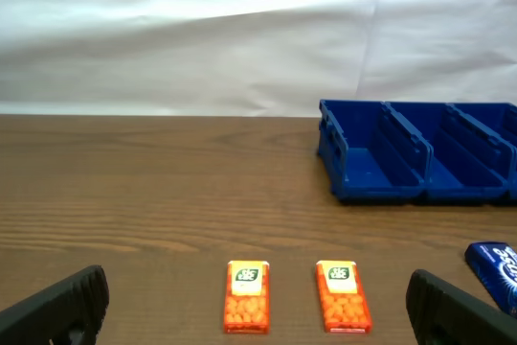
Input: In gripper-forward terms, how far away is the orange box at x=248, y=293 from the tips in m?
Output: ~0.120 m
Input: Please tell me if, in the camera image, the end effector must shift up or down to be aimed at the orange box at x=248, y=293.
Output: Down
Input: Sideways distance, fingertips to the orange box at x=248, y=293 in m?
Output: 0.010 m to the left
